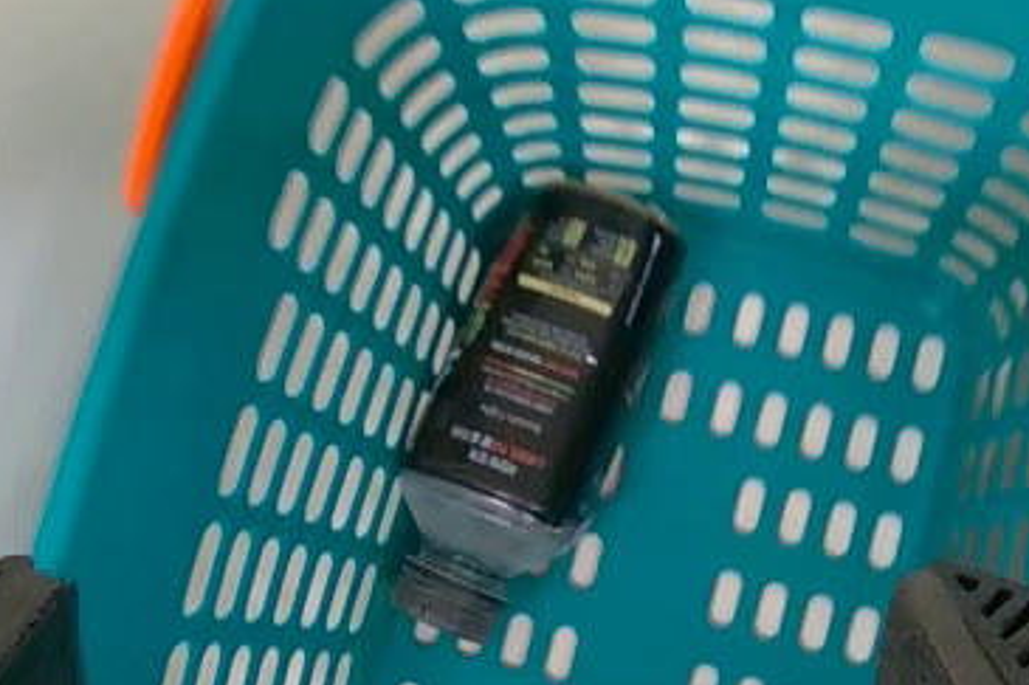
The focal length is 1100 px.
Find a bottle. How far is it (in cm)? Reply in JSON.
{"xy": [500, 466], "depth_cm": 37.4}
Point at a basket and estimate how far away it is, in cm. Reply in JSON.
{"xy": [988, 145], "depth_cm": 33.2}
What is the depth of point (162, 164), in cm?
25.1
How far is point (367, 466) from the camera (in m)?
0.38
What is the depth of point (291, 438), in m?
0.33
